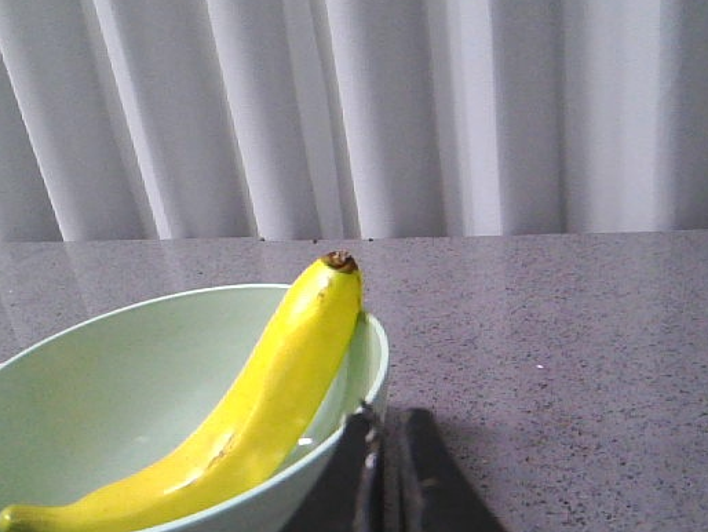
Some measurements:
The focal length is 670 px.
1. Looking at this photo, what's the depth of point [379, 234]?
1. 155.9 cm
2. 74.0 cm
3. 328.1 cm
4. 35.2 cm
2. 74.0 cm
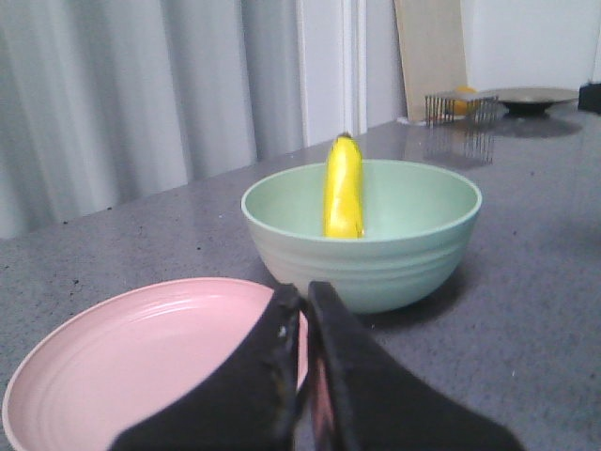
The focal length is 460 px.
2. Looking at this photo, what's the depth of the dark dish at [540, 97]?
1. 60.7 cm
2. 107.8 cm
2. 107.8 cm
